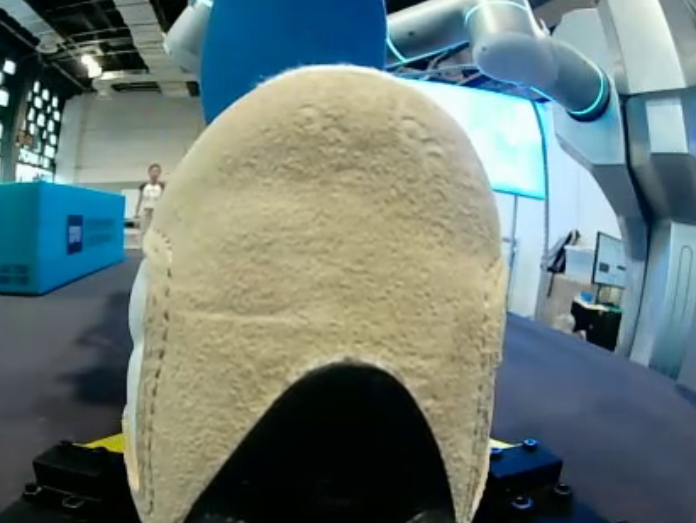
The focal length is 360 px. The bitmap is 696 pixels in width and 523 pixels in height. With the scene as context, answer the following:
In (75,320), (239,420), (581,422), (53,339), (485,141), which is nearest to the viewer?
(239,420)

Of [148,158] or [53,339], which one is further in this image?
[148,158]

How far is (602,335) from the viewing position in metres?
1.98

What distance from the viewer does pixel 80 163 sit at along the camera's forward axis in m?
5.18

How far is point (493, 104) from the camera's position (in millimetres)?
1974

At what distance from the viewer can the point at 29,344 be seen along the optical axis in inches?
7.18

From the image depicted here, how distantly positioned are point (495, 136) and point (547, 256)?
1.37m

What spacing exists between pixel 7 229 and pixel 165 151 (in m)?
6.38

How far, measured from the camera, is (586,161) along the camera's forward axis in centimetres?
57.7

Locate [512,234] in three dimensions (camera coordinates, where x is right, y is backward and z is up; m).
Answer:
(1.546, -3.111, 0.274)

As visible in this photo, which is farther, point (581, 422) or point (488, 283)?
point (581, 422)

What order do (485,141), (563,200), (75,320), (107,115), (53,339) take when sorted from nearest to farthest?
1. (53,339)
2. (75,320)
3. (485,141)
4. (563,200)
5. (107,115)

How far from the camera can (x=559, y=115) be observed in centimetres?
62.1

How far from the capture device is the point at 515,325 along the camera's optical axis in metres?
0.41

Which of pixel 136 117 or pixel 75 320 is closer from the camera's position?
pixel 75 320

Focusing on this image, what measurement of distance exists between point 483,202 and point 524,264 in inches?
142.55

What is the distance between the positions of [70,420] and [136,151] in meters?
6.85

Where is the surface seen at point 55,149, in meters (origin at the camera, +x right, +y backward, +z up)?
(-5.505, -4.954, 2.351)

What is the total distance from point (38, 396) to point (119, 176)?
22.300 ft

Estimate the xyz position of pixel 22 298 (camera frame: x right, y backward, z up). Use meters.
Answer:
(-0.367, -0.282, -0.034)

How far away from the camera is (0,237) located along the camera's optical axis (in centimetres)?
27.4

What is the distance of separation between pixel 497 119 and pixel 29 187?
7.469ft

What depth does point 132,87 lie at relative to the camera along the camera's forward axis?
5.45 m
